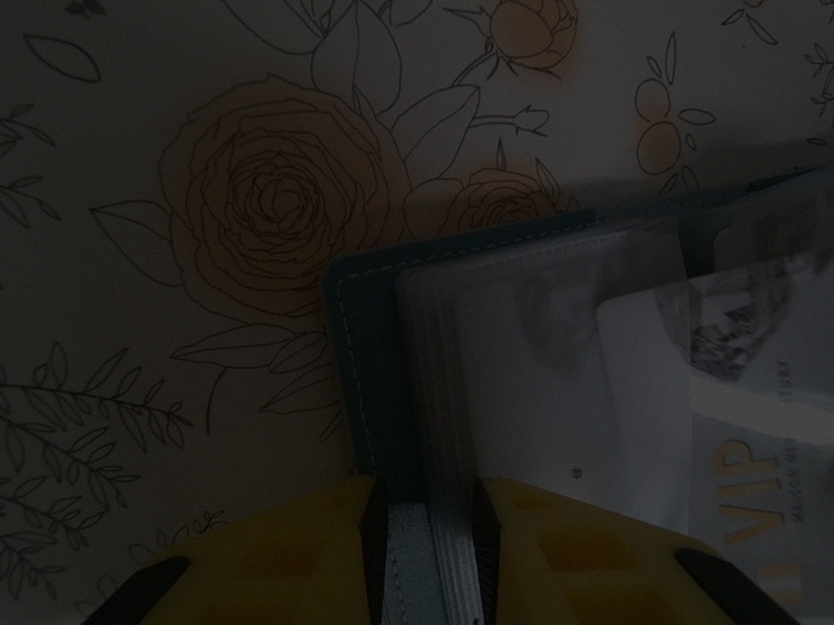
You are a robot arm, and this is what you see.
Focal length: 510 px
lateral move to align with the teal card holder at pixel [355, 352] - 0.5 inches left
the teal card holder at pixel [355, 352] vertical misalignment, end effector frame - 1.0 inches up
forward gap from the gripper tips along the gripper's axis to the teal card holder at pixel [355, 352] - 0.3 inches
